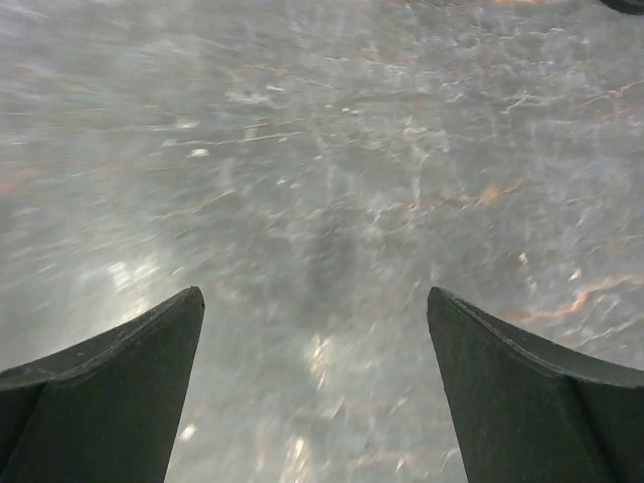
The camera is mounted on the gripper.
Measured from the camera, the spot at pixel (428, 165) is 31.3 centimetres away.
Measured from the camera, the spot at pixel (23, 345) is 27.1 centimetres away.
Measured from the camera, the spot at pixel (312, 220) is 29.9 centimetres away.
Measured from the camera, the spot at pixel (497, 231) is 31.5 centimetres away.
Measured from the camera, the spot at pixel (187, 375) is 13.2 centimetres away.
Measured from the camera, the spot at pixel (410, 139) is 31.3 centimetres away.
